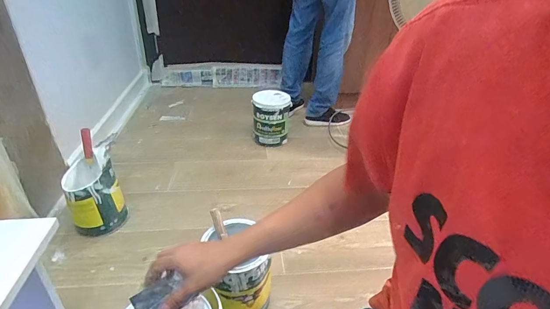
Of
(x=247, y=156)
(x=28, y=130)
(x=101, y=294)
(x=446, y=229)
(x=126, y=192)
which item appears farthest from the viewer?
(x=247, y=156)

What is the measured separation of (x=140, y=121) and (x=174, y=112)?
0.740ft

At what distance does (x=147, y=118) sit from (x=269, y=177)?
777 mm

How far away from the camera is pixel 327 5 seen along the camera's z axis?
4.897 ft

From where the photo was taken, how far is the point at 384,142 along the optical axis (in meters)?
0.284

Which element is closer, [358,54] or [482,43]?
[482,43]

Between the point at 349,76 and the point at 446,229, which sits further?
the point at 349,76

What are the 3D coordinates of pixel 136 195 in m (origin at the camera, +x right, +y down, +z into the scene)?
(-0.499, 0.147, 1.192)

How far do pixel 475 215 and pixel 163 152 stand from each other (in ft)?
4.547

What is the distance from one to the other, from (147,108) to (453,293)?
1807mm

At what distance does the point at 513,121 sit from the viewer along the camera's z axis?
19.2cm

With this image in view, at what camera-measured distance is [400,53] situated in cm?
26.6

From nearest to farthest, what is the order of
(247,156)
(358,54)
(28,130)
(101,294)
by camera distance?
(101,294)
(28,130)
(247,156)
(358,54)

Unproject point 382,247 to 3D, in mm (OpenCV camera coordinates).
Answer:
(332, 286, 1018)

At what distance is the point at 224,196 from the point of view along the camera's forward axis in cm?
122.5

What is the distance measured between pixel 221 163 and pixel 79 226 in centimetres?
57.9

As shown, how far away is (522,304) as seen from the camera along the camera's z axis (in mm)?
196

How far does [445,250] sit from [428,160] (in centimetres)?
6.4

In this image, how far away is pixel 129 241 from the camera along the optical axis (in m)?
1.020

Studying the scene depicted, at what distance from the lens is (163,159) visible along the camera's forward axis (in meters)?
1.409

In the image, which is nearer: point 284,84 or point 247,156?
point 247,156

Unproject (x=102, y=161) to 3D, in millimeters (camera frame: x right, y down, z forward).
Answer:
(-509, 20, 978)

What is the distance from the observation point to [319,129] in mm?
1727
